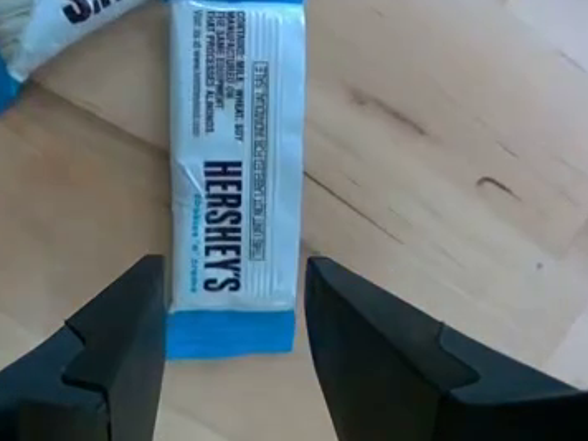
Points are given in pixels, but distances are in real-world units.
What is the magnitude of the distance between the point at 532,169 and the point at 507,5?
0.138 feet

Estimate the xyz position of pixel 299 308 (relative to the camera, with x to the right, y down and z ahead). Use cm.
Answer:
(0.1, 2.2, 14.0)

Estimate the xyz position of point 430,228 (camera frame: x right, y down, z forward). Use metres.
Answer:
(0.034, 0.002, 0.147)

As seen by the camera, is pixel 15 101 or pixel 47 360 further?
pixel 15 101

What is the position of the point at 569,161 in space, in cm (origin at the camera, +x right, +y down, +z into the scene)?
(7.1, -1.6, 15.4)

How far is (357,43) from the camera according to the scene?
13.3cm

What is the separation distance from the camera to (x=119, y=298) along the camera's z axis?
0.08 metres

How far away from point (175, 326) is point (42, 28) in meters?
0.07

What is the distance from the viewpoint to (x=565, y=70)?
149 mm

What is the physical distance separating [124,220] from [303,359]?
5.8cm

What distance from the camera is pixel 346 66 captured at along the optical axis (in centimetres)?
13.3

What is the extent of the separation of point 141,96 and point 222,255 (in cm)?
4.2

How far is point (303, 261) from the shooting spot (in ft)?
0.45

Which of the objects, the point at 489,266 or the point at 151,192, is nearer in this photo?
the point at 151,192

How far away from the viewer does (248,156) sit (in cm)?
12.1

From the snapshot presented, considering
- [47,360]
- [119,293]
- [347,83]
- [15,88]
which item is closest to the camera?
[47,360]

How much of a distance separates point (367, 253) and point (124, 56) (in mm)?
77

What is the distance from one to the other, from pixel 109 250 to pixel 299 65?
62 mm

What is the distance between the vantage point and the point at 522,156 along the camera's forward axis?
0.15 m

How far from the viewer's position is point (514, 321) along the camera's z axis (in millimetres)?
158

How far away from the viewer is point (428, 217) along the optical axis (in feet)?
0.48

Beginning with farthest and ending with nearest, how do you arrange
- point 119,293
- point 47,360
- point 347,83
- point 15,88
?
point 347,83, point 15,88, point 119,293, point 47,360
